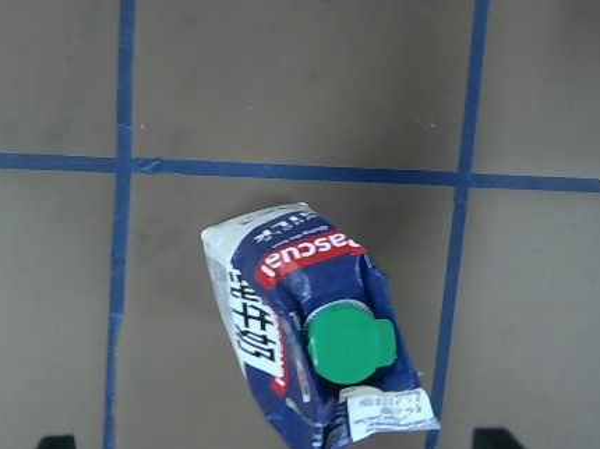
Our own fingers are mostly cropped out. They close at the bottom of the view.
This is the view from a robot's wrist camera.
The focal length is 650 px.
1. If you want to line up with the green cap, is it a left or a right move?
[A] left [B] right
B
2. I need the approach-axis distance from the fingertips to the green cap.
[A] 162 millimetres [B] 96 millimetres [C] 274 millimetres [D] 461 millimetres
B
